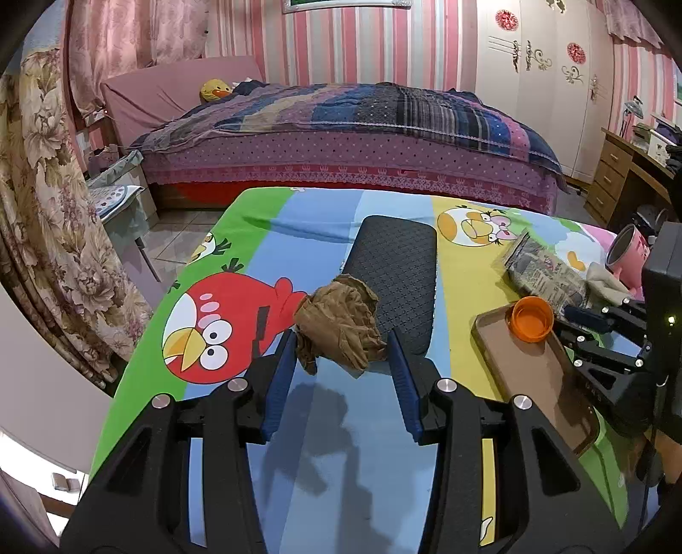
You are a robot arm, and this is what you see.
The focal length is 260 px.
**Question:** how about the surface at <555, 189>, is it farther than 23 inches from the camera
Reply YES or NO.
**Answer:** YES

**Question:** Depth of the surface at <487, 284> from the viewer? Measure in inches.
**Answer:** 8.8 inches

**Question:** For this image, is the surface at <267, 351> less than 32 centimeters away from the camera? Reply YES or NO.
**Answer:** YES

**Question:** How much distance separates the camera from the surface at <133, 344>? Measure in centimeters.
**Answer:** 53.9 centimeters

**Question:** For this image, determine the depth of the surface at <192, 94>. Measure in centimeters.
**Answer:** 144.7 centimeters

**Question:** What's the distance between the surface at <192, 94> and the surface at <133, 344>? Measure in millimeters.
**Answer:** 1891 millimeters

